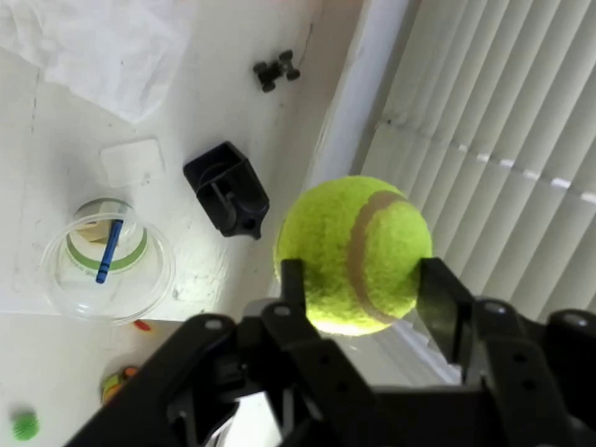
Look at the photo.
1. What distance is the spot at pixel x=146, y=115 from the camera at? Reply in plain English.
The camera is separated from the spot at pixel x=146, y=115 by 404 millimetres.
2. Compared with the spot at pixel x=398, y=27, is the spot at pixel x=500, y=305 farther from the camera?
No.
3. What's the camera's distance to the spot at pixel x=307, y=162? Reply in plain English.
Looking through the camera, the spot at pixel x=307, y=162 is about 490 millimetres away.
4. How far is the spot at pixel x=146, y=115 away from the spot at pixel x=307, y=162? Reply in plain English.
The real-world distance between the spot at pixel x=146, y=115 and the spot at pixel x=307, y=162 is approximately 173 millimetres.
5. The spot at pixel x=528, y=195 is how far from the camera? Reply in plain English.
The range from the camera to the spot at pixel x=528, y=195 is 334 millimetres.
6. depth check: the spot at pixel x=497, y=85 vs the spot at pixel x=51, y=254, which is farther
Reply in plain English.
When the spot at pixel x=497, y=85 and the spot at pixel x=51, y=254 are compared by camera distance, the farther is the spot at pixel x=51, y=254.
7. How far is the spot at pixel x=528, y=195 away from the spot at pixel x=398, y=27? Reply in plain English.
The direct distance between the spot at pixel x=528, y=195 and the spot at pixel x=398, y=27 works out to 176 millimetres.
